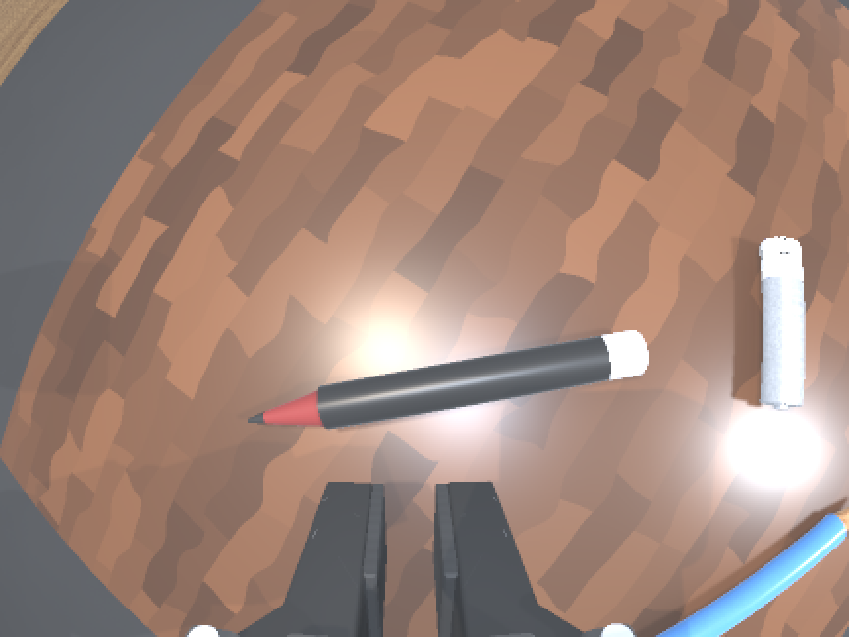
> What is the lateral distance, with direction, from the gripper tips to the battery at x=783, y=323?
Right by 10.7 cm
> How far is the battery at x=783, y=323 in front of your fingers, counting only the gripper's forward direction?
2.0 cm
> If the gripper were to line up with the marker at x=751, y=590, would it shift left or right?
Right
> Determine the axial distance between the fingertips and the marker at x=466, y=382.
2.5 cm
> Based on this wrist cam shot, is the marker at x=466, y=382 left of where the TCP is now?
No
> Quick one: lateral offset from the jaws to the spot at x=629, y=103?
Right by 7.3 cm
